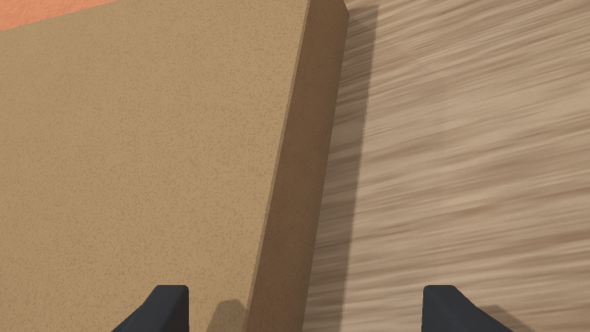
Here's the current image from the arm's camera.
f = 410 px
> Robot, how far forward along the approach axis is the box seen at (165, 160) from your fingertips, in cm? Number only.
5.1
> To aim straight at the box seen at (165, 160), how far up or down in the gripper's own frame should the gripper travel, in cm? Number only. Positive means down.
-3.7
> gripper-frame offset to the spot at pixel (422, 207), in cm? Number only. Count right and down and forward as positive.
(4.6, -2.0, 4.0)
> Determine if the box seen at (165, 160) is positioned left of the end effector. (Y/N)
Y.
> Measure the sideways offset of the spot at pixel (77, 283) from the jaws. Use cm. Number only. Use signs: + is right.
-8.2
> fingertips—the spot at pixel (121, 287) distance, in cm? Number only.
7.0
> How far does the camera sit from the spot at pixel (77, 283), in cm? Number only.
15.2
